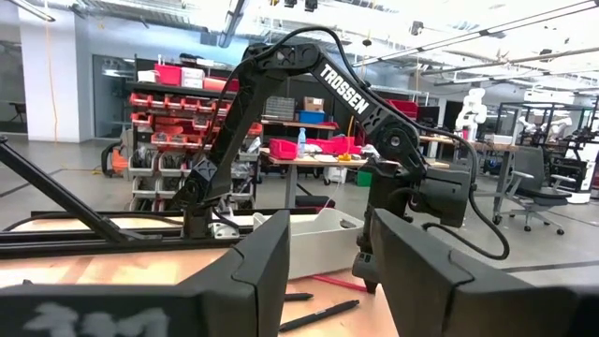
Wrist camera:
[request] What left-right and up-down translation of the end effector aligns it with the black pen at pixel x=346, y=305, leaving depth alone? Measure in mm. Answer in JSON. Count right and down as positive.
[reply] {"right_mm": 58, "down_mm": 297}
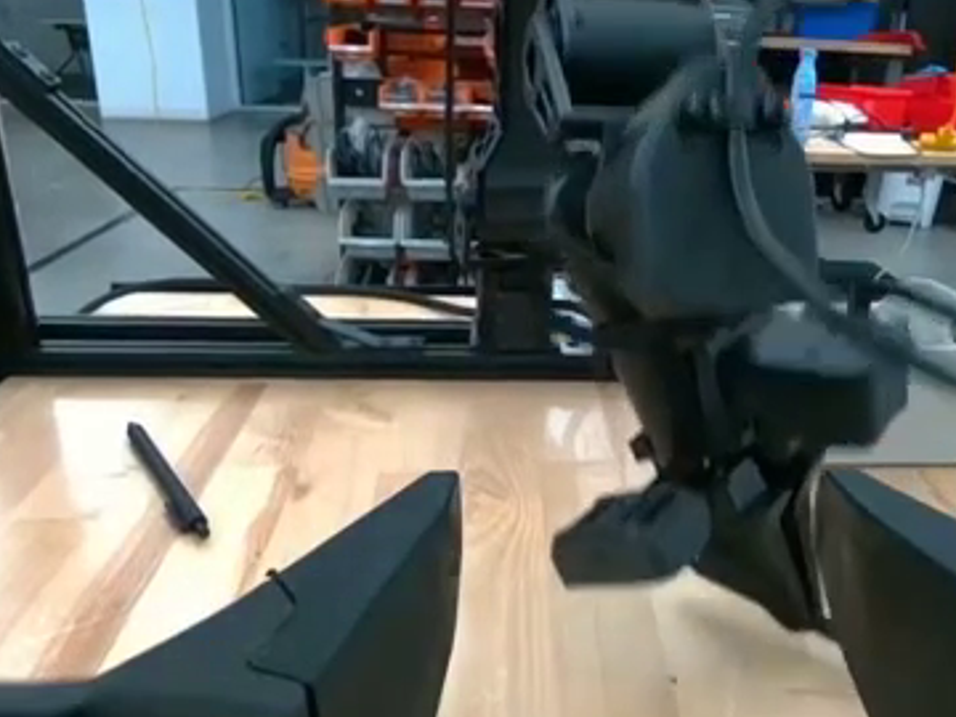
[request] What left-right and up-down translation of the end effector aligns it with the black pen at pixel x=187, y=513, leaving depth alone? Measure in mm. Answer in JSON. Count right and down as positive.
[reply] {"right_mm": -201, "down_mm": 176}
